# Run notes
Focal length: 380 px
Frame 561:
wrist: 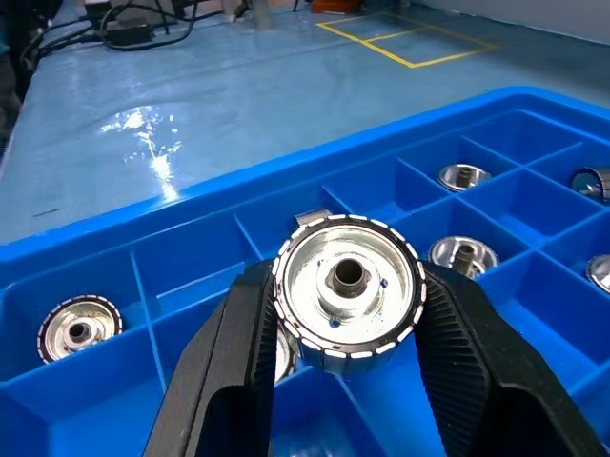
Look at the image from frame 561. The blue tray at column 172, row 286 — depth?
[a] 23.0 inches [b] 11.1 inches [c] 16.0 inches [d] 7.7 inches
[d] 7.7 inches
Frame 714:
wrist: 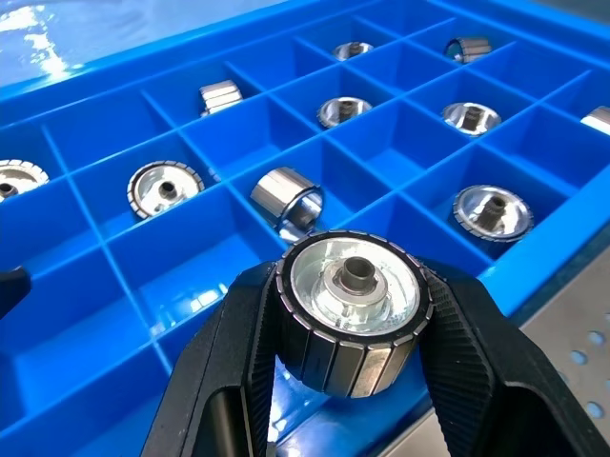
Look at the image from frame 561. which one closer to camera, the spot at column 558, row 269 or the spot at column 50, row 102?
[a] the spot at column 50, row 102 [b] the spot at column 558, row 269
[b] the spot at column 558, row 269
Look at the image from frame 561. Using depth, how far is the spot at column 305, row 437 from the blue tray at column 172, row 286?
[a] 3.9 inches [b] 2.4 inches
[a] 3.9 inches
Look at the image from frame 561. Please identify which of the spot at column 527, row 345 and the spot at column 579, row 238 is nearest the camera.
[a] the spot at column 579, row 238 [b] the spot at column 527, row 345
[b] the spot at column 527, row 345
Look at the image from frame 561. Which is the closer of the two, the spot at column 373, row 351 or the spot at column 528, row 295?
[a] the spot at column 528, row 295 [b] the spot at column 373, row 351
[b] the spot at column 373, row 351
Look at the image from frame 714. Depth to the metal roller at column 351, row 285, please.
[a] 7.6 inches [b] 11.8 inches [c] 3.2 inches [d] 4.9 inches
[c] 3.2 inches
